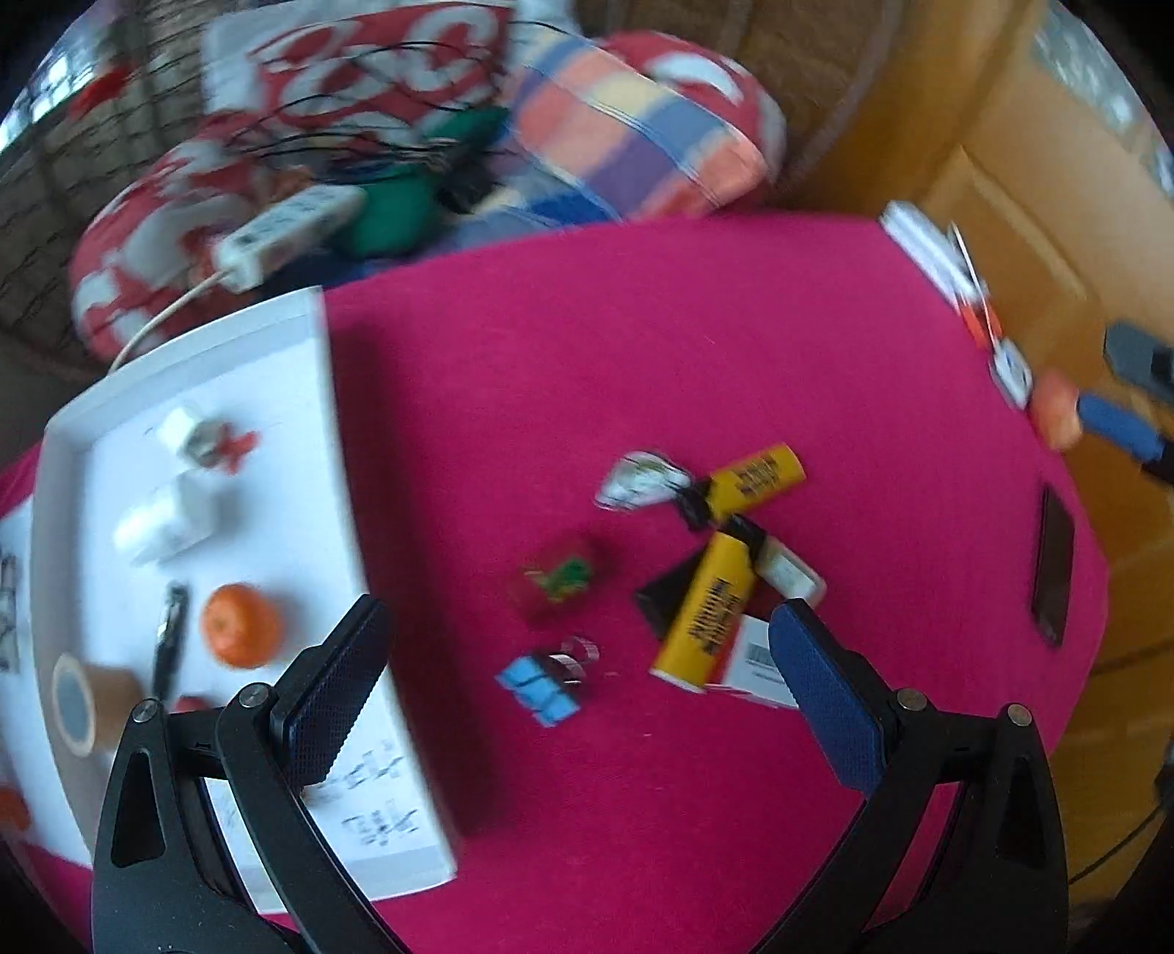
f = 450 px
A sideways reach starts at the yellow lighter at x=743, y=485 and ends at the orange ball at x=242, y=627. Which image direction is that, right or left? Left
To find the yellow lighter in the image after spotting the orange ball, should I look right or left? Right
